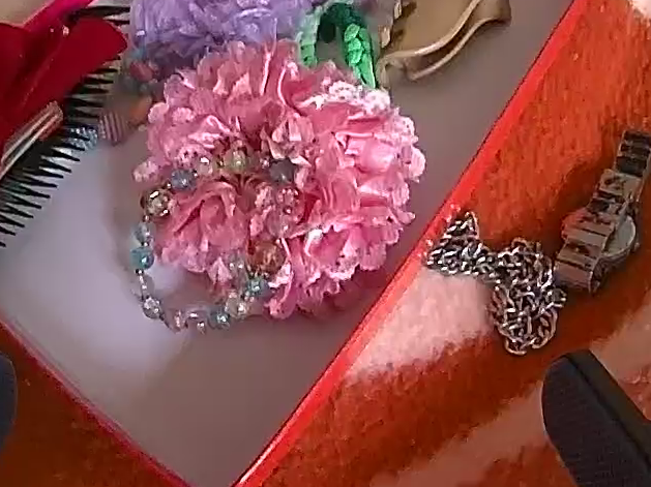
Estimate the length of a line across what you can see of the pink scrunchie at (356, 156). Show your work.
Physical span: about 7.8 cm
Opposite edges: (221, 285), (332, 63)
Span in pixels = sqrt((332 - 221)^2 + (285 - 63)^2) = 248 px
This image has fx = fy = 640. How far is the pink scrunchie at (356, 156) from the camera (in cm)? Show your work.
Depth = focal length * physical span / span in pixels = 640 * 7.8 / 248 = 20.1 cm
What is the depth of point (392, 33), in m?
0.25
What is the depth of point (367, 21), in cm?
27.8
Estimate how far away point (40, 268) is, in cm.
23.4
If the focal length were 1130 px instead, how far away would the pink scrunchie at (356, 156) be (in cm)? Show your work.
Depth = focal length * physical span / span in pixels = 1130 * 7.8 / 248 = 35.5 cm
